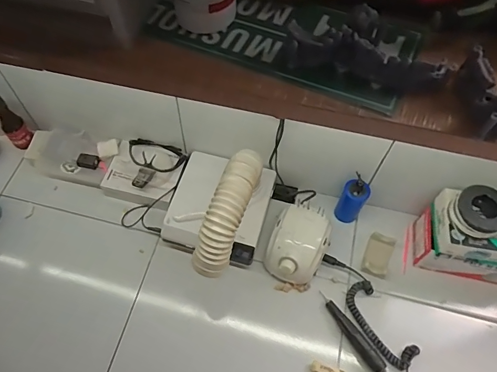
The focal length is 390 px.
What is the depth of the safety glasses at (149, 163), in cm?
90.0
